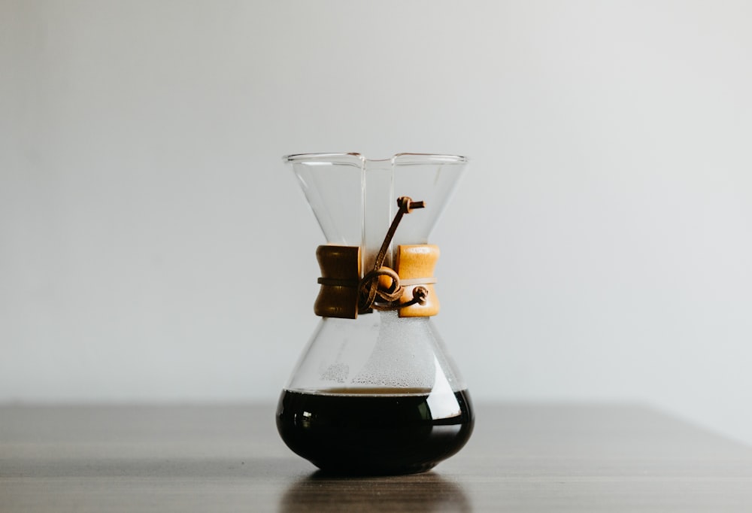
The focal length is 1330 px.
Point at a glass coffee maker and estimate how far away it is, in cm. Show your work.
Position in the image: (376, 320)
Endpoints: (374, 474), (378, 160)
Apparent span = sqrt((378 - 374)^2 + (474 - 160)^2) = 314 px
Actual span: about 21.4 cm
Distance from the camera = focal length * actual span / apparent span = 1330 * 21.4 / 314 = 90.6 cm
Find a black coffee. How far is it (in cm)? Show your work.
Position in the image: (374, 429)
Endpoints: (277, 427), (472, 427)
Apparent span = 472 - 277 = 195 px
Actual span: about 13.1 cm
Distance from the camera = focal length * actual span / apparent span = 1330 * 13.1 / 195 = 89.3 cm
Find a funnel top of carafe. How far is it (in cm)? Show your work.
Position in the image: (360, 158)
Endpoints: (282, 158), (467, 158)
Apparent span = 467 - 282 = 185 px
Actual span: about 12.6 cm
Distance from the camera = focal length * actual span / apparent span = 1330 * 12.6 / 185 = 90.6 cm
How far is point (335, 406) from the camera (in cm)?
88.3
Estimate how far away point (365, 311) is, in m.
0.905
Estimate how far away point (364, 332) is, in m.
0.907
